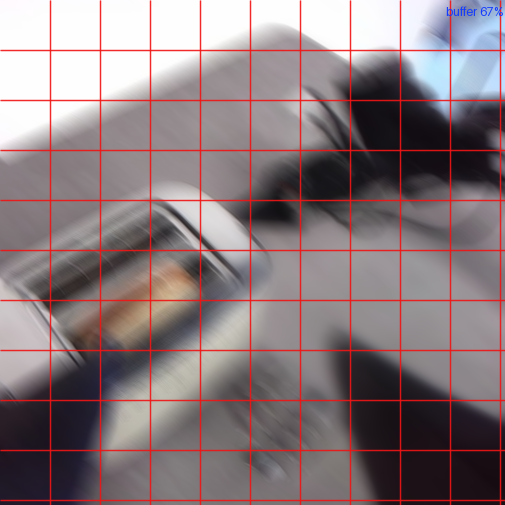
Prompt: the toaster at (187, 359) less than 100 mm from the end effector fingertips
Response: nope

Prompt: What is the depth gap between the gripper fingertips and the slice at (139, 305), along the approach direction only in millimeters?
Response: About 214 mm.

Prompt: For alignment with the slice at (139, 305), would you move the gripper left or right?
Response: The slice at (139, 305)? left.

